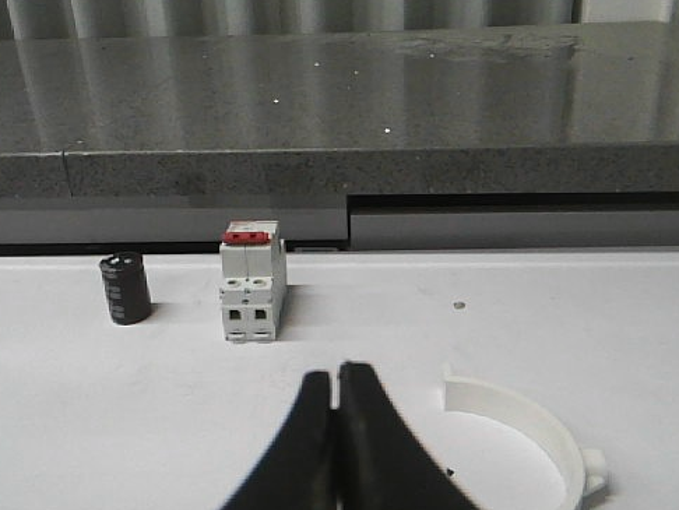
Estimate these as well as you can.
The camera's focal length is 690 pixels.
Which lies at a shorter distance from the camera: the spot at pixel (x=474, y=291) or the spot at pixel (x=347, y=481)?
spot at pixel (x=347, y=481)
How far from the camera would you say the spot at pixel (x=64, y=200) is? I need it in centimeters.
58.7
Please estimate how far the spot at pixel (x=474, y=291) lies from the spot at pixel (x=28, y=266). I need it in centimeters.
37.3
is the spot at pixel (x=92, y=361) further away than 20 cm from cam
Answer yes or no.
yes
